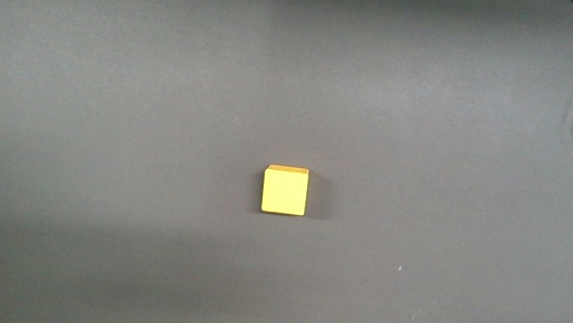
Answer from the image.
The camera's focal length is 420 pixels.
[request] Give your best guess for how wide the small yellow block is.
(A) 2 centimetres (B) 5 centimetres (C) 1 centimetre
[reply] B
